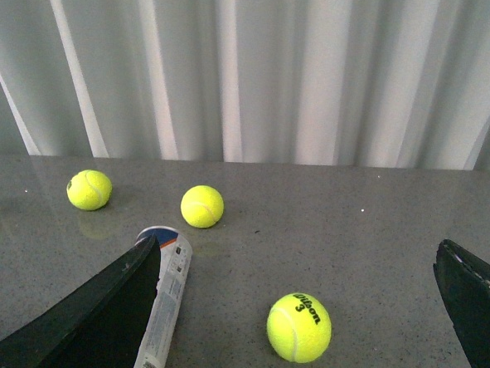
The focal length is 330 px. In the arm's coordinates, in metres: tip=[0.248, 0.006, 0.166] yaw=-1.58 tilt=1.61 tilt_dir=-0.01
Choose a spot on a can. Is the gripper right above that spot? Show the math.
Can: pixel (164, 288)
Going straight down, the gripper lands: below the image
Offset right in the image ≈ -0.120 m
Offset up in the image ≈ 0.175 m
Image right, in the arm's axes = (cos(yaw), sin(yaw)) = (cos(-1.58), sin(-1.58)) = (-0.009, -1.000)
Image up, in the arm's axes = (-sin(yaw), cos(yaw)) = (1.000, -0.009)
Move = offset right × image right + offset up × image up = -0.120 × (-0.009, -1.000) + 0.175 × (1.000, -0.009) = (0.176, 0.118) m
Goal = tip + move = (0.248, 0.006) + (0.176, 0.118) = (0.424, 0.124) m
Length of the move = √(0.176² + 0.118²) = 0.212 m
Lined up (within 0.02 m)? 0.212 ≥ 0.02, so no
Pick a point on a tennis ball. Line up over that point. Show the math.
Tennis ball: pixel (298, 327)
Going straight down, the gripper lands: below the image
Offset right in the image ≈ 0.020 m
Offset up in the image ≈ 0.134 m
Image right, in the arm's axes = (cos(yaw), sin(yaw)) = (cos(-1.58), sin(-1.58)) = (-0.009, -1.000)
Image up, in the arm's axes = (-sin(yaw), cos(yaw)) = (1.000, -0.009)
Move = offset right × image right + offset up × image up = 0.020 × (-0.009, -1.000) + 0.134 × (1.000, -0.009) = (0.134, -0.021) m
Goal = tip + move = (0.248, 0.006) + (0.134, -0.021) = (0.382, -0.015) m
Length of the move = √(0.134² + (-0.021)²) = 0.136 m
Lined up to begin with (within 0.02 m)? 0.136 ≥ 0.02, so no
